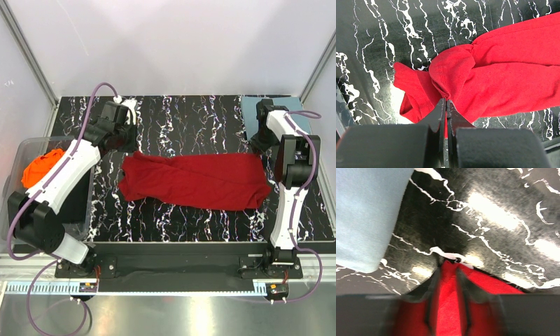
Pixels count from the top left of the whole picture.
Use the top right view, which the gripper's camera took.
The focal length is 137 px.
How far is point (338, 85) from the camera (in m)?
0.291
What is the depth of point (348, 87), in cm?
29.5
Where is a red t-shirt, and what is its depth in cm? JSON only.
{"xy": [504, 77], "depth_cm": 33.8}
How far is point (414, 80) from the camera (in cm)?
28.8
